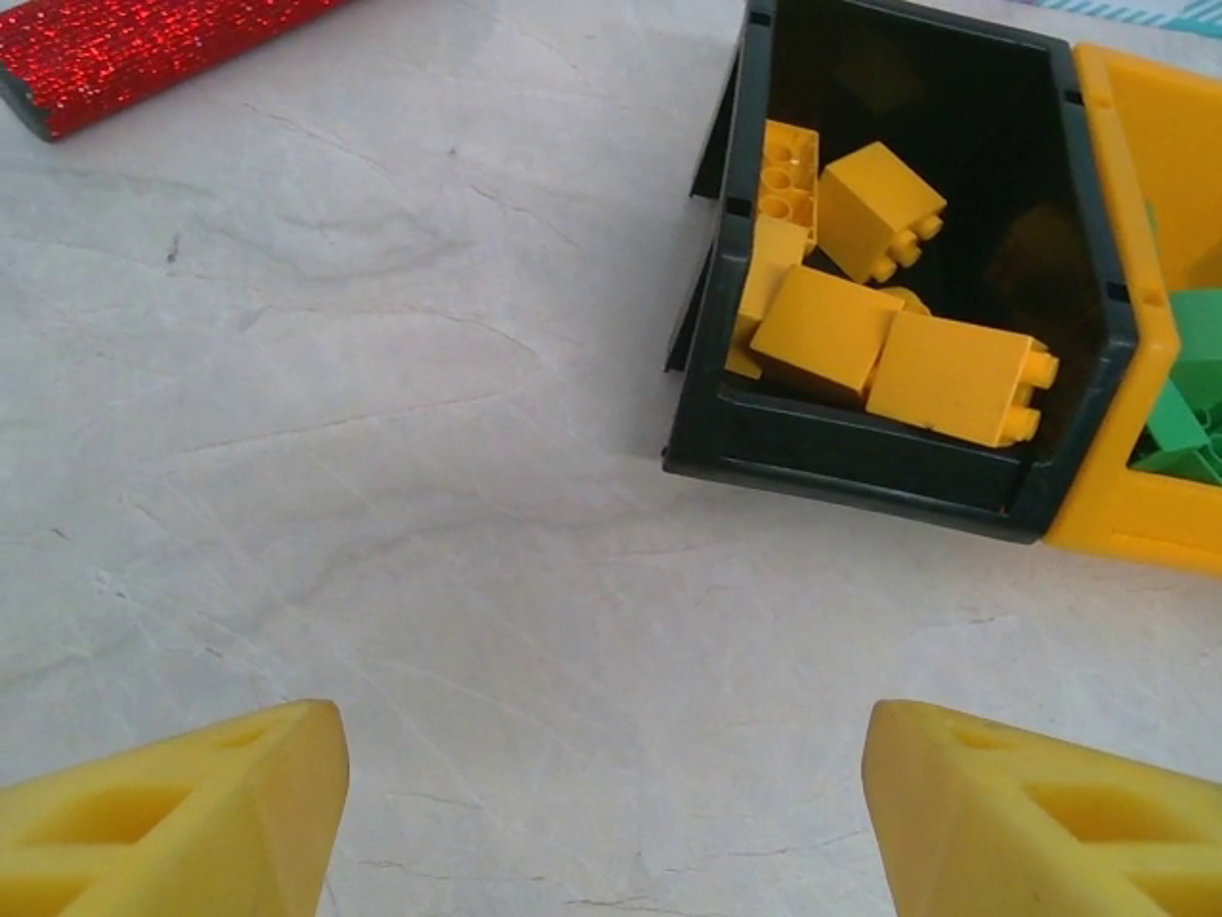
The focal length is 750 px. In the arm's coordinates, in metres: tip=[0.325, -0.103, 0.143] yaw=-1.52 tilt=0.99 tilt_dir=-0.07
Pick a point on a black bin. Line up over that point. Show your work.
Black bin: at (974, 100)
Going straight down, the gripper lands at: (524, 825)
Offset right in the image ≈ 0.157 m
Offset up in the image ≈ 0.244 m
Image right, in the arm's axes = (cos(yaw), sin(yaw)) = (cos(-1.52), sin(-1.52)) = (0.051, -0.999)
Image up, in the arm's axes = (-sin(yaw), cos(yaw)) = (0.999, 0.051)
Move = offset right × image right + offset up × image up = 0.157 × (0.051, -0.999) + 0.244 × (0.999, 0.051) = (0.252, -0.144) m
New position = tip + move = (0.325, -0.103) + (0.252, -0.144) = (0.577, -0.247) m
Distance to move = √(0.252² + (-0.144)²) = 0.290 m
Lined up before the move (within 0.02 m)? 0.290 ≥ 0.02, so no
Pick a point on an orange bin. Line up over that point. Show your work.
Orange bin: at (1156, 115)
Going straight down, the gripper lands at: (524, 825)
Offset right in the image ≈ 0.218 m
Offset up in the image ≈ 0.231 m
Image right, in the arm's axes = (cos(yaw), sin(yaw)) = (cos(-1.52), sin(-1.52)) = (0.051, -0.999)
Image up, in the arm's axes = (-sin(yaw), cos(yaw)) = (0.999, 0.051)
Move = offset right × image right + offset up × image up = 0.218 × (0.051, -0.999) + 0.231 × (0.999, 0.051) = (0.242, -0.206) m
New position = tip + move = (0.325, -0.103) + (0.242, -0.206) = (0.567, -0.309) m
Distance to move = √(0.242² + (-0.206)²) = 0.318 m
Lined up before the move (within 0.02 m)? 0.318 ≥ 0.02, so no
